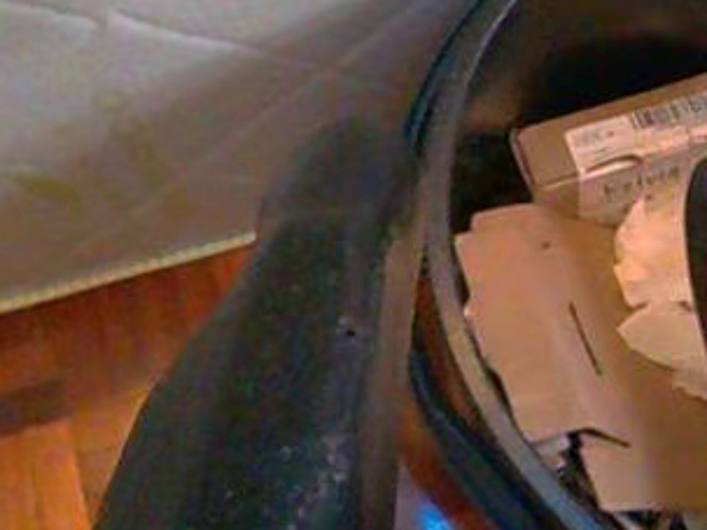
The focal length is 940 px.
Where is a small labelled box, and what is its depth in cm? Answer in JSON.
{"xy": [591, 162], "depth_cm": 47.1}
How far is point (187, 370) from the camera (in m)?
0.07
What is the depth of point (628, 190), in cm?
48.4
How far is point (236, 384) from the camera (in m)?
0.06
